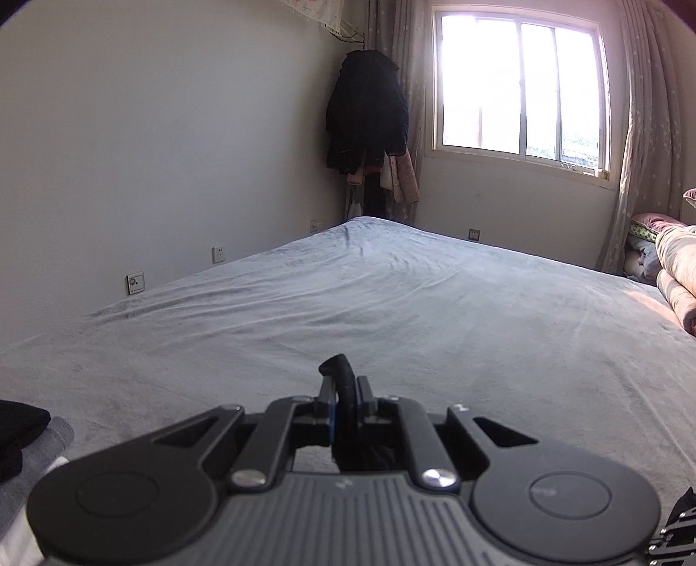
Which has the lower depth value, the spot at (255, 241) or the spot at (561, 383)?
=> the spot at (561, 383)
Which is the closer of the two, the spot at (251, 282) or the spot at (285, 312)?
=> the spot at (285, 312)
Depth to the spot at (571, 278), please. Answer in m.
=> 0.970 m
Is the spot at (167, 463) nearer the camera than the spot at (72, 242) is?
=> yes
